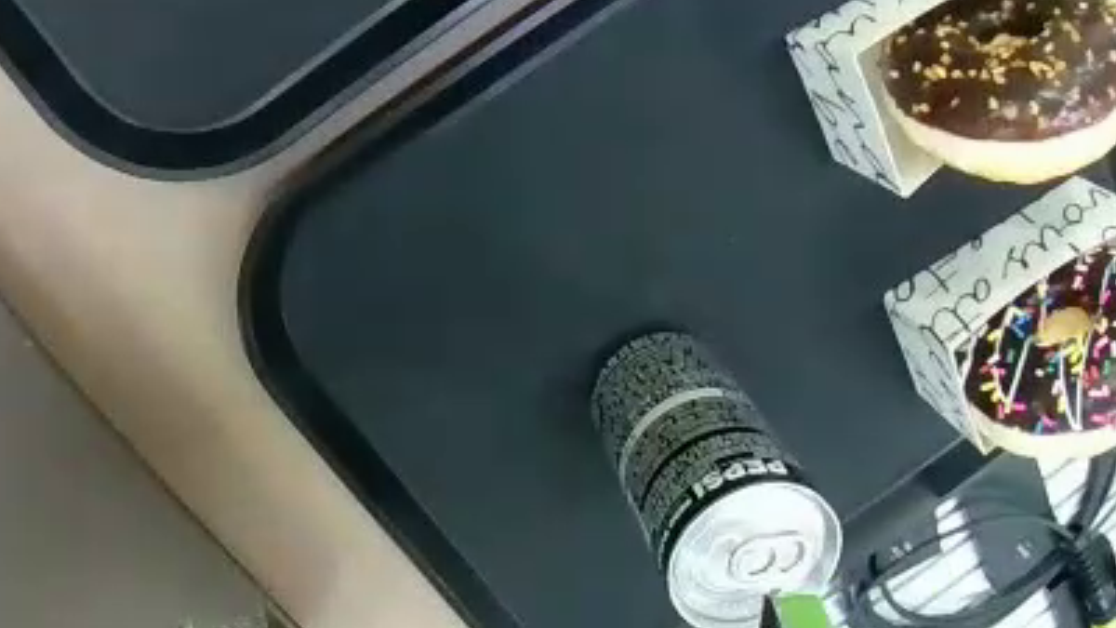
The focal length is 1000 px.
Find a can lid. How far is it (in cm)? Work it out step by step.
Pixel: (771, 540)
Edges: (672, 603), (830, 508)
Apparent span = √((830 − 672)² + (603 − 508)²) = 184 px
Real span ≈ 5.2 cm
Distance from the camera = focal length × real span ÷ apparent span = 1000 × 5.2 ÷ 184 = 28.3 cm
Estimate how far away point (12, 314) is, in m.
0.344
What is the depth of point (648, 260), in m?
0.355
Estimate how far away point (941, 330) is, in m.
0.333
